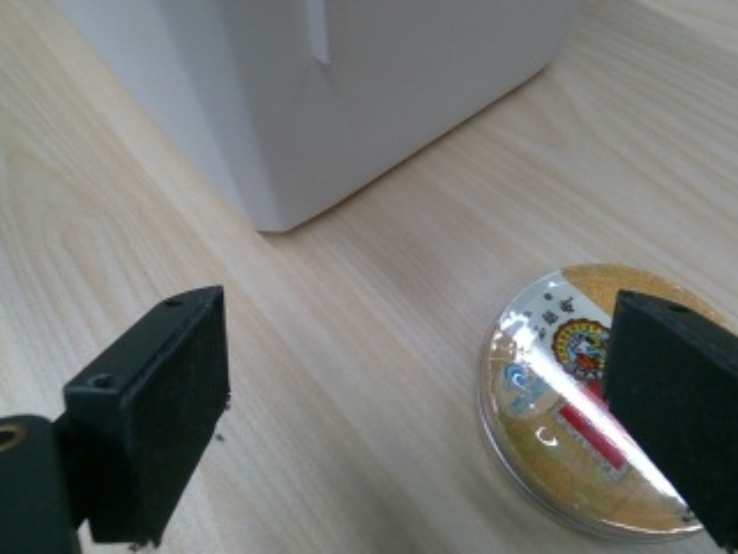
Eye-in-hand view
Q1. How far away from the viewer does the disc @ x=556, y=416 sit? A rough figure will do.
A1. ~5 inches

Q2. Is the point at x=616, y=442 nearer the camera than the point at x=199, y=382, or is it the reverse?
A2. The point at x=199, y=382

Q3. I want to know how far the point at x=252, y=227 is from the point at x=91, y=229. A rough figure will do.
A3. ~2 inches

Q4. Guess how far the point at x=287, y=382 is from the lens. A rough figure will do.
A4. ~6 inches

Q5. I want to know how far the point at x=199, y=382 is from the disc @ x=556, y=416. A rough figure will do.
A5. ~3 inches

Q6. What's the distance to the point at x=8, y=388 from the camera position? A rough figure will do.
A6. ~6 inches

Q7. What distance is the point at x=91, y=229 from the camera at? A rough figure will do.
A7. ~7 inches

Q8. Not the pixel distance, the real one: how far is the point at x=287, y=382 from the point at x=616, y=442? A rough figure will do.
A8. ~4 inches

